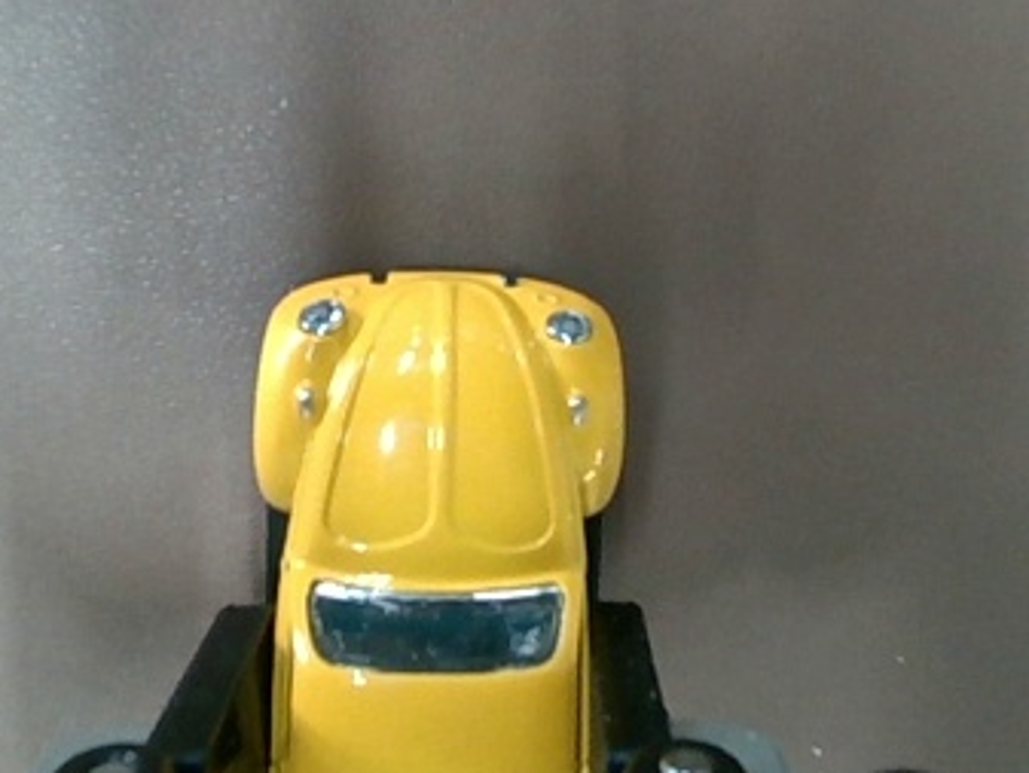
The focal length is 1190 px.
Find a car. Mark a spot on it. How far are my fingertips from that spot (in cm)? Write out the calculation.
Where the fingertips would meet: at (426, 668), depth ≈ 16.4 cm
Car: at (429, 618), depth ≈ 13.2 cm
Forward = object depth − fingertip depth = 13.2 − 16.4 = -3.2 cm
Right of the fingertips ≈ 0.2 cm
Down from the fingertips ≈ -1.8 cm
Distance = √(forward² + right² + down²) = √((-3.2)² + 0.2² + (-1.8)²) = 3.7 cm
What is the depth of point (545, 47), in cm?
16.1
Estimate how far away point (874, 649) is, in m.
0.175
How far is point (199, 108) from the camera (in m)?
0.158
